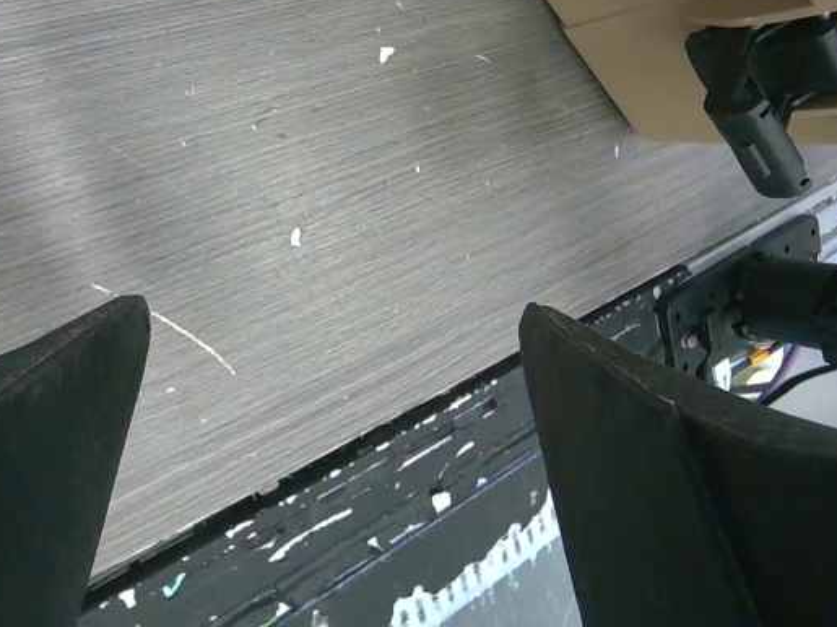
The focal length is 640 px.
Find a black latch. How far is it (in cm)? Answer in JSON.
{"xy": [761, 73], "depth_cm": 27.3}
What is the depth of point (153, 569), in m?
0.295
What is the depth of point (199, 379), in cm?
29.7
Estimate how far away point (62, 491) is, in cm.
10.4
